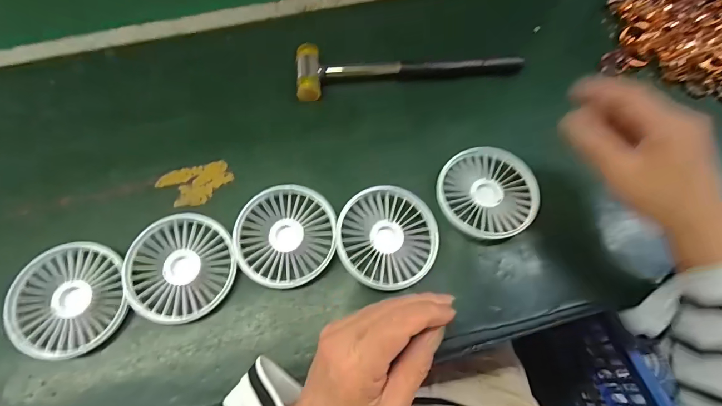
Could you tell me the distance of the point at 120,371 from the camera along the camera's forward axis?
29.8cm

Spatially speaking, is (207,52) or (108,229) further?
(207,52)

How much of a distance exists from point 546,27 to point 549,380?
69.9 centimetres

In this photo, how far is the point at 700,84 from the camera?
0.406 meters

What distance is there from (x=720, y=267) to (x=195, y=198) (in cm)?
41.2

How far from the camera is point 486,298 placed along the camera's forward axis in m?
0.325

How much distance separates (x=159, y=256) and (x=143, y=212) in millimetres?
59

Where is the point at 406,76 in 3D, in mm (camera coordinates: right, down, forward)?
(48, -134, 403)

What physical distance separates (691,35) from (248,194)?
19.38 inches

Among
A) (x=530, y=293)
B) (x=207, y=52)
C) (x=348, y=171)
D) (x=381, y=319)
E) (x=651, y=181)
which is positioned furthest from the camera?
(x=207, y=52)

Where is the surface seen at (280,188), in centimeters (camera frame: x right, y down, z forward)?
(-7.4, -1.3, 34.7)

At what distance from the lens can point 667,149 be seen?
0.259 metres

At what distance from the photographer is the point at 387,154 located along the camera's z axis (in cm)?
39.6

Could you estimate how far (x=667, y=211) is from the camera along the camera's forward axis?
0.263 m

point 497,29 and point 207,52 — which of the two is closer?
point 207,52

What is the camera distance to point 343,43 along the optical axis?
424mm

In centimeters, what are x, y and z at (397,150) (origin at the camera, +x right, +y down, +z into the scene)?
(3.8, -5.5, 40.1)

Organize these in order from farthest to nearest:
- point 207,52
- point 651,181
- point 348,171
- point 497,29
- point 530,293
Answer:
point 497,29, point 207,52, point 348,171, point 530,293, point 651,181

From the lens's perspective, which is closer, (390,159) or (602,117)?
(602,117)

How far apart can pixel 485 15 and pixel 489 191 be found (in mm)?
333

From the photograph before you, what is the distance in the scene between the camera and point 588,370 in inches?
30.00

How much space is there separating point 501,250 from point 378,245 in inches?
4.34

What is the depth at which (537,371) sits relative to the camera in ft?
2.713
